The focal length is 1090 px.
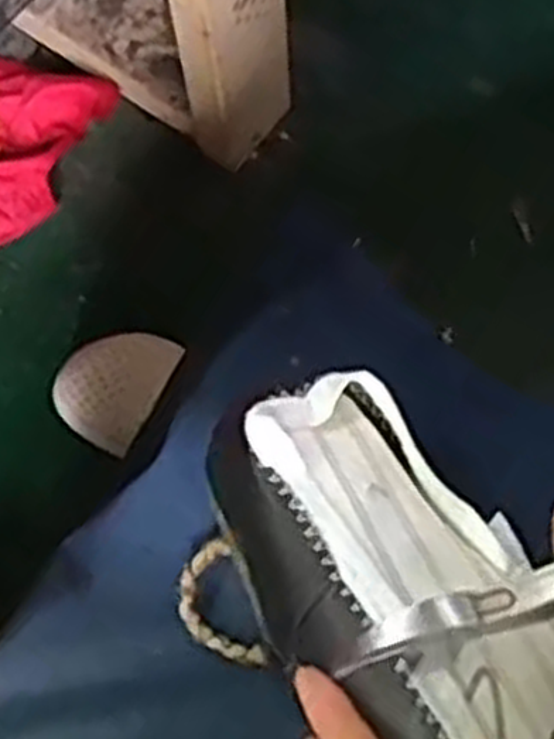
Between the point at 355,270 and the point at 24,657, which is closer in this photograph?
the point at 24,657

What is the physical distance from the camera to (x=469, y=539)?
44.9 centimetres

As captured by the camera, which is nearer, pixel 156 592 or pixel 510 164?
pixel 156 592

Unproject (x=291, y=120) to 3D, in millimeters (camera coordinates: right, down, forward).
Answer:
(16, -260, 1119)

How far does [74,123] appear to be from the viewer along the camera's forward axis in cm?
109.1

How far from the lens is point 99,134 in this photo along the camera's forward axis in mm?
1156

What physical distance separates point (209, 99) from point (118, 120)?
0.237m

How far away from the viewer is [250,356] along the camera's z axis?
53.6cm

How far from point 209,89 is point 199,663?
22.53 inches

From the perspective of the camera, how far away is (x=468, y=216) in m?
1.084

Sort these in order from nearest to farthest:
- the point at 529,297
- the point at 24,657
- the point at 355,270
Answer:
the point at 24,657
the point at 355,270
the point at 529,297

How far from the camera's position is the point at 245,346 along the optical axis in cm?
54.1

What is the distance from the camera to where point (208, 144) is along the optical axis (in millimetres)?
1084

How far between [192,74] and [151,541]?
1.742 ft

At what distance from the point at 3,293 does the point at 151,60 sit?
0.274 metres

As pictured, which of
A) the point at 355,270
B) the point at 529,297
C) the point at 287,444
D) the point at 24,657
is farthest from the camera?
the point at 529,297

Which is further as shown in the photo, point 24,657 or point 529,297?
point 529,297

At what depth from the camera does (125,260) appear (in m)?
1.068

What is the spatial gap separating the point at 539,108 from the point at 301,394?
783 millimetres

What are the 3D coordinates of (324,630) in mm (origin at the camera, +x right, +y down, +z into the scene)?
(18, 96, 430)

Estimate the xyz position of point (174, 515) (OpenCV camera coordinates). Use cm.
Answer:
(-4.8, 6.6, 52.8)

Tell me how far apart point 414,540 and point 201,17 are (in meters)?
0.534

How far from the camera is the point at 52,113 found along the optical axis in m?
1.089
